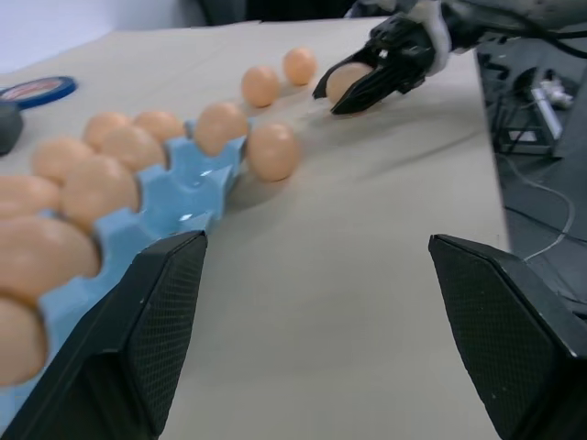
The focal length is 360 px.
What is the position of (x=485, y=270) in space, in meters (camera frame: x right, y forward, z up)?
(0.041, 0.076, -0.010)

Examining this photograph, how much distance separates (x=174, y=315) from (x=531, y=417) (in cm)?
6.9

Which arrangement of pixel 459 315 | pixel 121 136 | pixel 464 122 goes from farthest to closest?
1. pixel 464 122
2. pixel 121 136
3. pixel 459 315

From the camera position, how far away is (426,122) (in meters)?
0.335

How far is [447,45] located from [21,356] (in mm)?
377

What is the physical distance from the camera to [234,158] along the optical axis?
0.252m

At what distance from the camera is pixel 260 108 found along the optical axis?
404 mm

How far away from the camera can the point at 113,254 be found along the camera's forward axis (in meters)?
0.179

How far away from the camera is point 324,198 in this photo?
256mm

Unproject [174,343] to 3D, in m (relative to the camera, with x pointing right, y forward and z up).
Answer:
(-0.025, 0.076, -0.026)

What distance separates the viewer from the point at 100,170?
0.203 metres

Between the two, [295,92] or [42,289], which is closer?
[42,289]

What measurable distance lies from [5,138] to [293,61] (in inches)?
12.82

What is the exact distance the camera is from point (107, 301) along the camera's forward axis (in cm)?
6.4

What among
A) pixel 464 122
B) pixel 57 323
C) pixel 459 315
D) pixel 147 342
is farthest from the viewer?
pixel 464 122

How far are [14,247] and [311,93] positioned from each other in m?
0.341

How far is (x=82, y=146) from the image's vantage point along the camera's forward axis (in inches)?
9.74

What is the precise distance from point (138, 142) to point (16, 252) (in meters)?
0.110

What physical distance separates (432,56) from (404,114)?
0.183ft

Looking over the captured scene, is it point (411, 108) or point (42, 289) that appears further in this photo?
point (411, 108)

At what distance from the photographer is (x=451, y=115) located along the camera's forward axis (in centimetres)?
34.1

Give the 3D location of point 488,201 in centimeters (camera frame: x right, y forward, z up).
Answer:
(12.9, 23.8, 1.4)
